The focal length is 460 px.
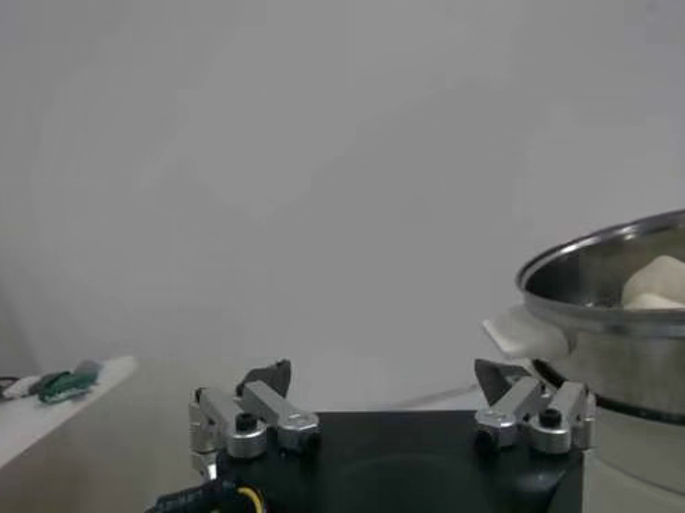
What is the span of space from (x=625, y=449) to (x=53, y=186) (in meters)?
0.774

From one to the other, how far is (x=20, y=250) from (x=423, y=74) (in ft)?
2.152

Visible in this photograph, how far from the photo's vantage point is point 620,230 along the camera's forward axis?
18.75 inches

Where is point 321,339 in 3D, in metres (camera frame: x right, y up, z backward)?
(-0.031, -0.126, -0.701)

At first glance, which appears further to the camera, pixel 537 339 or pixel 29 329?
pixel 29 329

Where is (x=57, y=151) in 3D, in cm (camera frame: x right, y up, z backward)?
(-41.8, 15.5, -68.7)

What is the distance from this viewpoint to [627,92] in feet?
2.000

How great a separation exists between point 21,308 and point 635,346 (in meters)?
0.816

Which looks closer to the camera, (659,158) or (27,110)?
(659,158)

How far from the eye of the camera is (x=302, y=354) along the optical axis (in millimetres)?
706

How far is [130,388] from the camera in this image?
2.401 feet

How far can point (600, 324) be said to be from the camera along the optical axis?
0.286 metres

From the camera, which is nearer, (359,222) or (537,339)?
(537,339)

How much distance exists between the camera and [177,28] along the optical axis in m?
0.652

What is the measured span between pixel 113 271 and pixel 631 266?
0.695 meters

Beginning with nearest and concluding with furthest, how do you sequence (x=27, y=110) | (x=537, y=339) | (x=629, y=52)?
(x=537, y=339), (x=629, y=52), (x=27, y=110)

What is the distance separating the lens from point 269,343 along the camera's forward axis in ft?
2.319

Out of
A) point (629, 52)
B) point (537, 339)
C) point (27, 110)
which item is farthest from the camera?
point (27, 110)

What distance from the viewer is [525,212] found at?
64.8cm

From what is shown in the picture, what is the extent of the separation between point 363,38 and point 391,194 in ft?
0.715

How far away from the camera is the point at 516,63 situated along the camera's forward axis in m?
0.619

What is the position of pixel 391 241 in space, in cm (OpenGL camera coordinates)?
(7.2, 2.1, -67.0)

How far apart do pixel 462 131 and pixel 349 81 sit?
173mm
